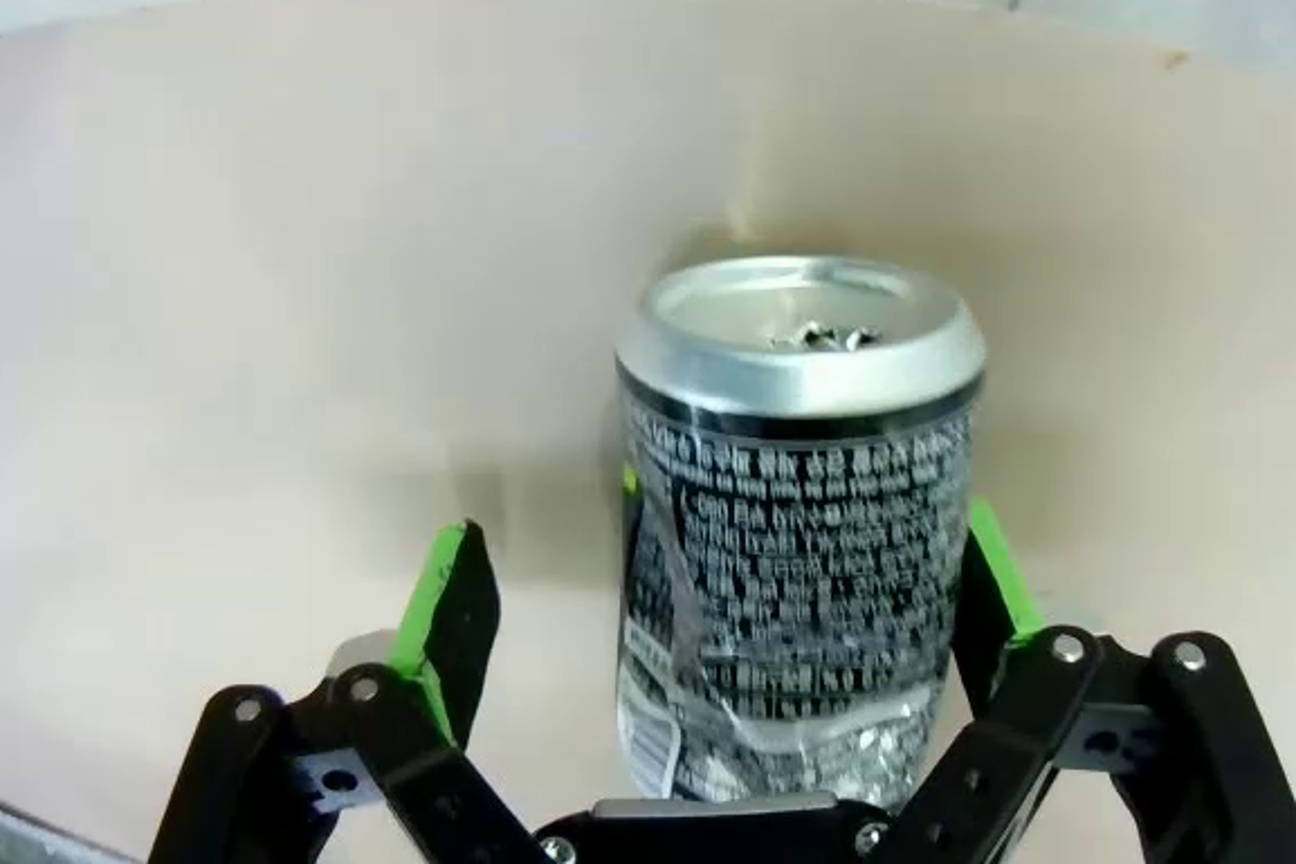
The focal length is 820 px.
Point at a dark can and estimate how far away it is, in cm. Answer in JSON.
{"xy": [798, 391], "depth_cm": 9.3}
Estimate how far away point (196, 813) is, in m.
0.071
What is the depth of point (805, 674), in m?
0.100
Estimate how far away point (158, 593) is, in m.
0.168
